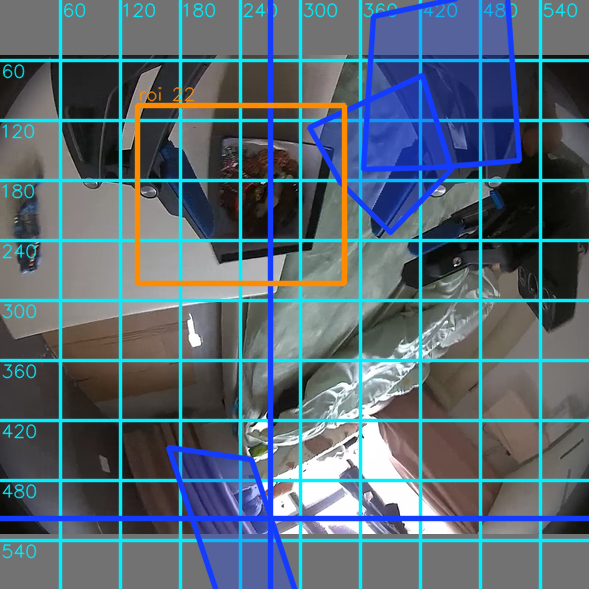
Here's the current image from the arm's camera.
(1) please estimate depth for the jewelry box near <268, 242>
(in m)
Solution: around 0.242 m
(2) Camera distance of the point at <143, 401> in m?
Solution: around 1.034 m
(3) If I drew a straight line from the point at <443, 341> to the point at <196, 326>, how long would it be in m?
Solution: around 1.355 m
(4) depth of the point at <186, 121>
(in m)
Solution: around 0.145 m
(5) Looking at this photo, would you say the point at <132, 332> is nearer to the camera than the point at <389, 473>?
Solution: yes
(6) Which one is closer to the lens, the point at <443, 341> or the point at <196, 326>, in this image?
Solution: the point at <196, 326>
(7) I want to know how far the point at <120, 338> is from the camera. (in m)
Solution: around 0.731 m
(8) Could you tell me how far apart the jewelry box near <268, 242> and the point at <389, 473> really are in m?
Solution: around 2.512 m
